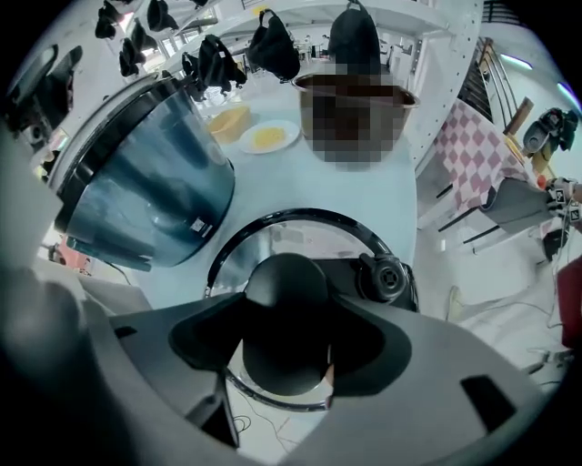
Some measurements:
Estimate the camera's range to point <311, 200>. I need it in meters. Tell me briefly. 0.220 meters or so.
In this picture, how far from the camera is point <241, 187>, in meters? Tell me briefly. Estimated at 0.249 meters.
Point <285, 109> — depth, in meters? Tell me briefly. Roughly 0.357 meters.
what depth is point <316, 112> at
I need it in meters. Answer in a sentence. It's 0.176 meters away.
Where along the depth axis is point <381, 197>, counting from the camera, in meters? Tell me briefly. Maybe 0.207 meters.
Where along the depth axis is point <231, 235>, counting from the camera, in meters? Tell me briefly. 0.210 meters from the camera.
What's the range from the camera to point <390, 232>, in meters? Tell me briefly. Somewhere near 0.182 meters.
